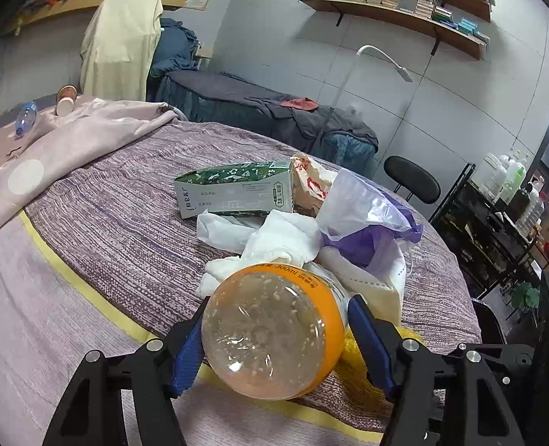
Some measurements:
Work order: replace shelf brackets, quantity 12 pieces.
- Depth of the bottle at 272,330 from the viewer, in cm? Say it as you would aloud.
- Eight centimetres.
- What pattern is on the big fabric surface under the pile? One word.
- Striped
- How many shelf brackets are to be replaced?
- The work order calls for 12 pieces.
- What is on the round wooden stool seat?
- The round stool seat is black rather than wooden-looking, and nothing is resting on it.
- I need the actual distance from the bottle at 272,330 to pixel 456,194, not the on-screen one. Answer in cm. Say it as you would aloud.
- Seventy-eight centimetres.
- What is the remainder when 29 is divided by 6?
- It is 5.
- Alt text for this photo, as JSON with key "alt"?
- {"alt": "A robot gripper reaching toward a pile of wrappers and packaging on a fabric-covered surface in a cluttered room"}
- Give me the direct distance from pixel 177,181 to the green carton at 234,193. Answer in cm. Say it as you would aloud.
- Six centimetres.
